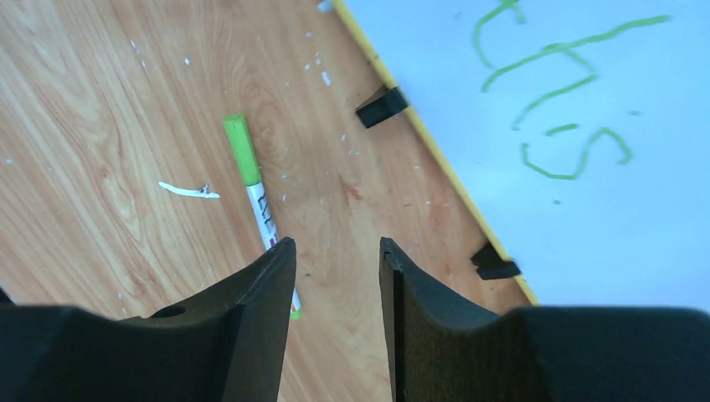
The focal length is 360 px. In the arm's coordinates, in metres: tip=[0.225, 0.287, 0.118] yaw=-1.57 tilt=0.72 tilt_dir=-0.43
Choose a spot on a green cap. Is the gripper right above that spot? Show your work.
Green cap: pixel (235, 121)
Spot straight below the gripper: (294, 199)
Offset right in the image ≈ -0.034 m
Offset up in the image ≈ 0.049 m
Image right, in the arm's axes = (cos(yaw), sin(yaw)) = (cos(-1.57), sin(-1.57)) = (0.001, -1.000)
Image up, in the arm's axes = (-sin(yaw), cos(yaw)) = (1.000, 0.001)
Move = offset right × image right + offset up × image up = -0.034 × (0.001, -1.000) + 0.049 × (1.000, 0.001) = (0.049, 0.034) m
Target = tip + move = (0.225, 0.287) + (0.049, 0.034) = (0.274, 0.321) m
Length of the move = √(0.049² + 0.034²) = 0.060 m
Lined up (within 0.02 m)? 0.060 ≥ 0.02, so no
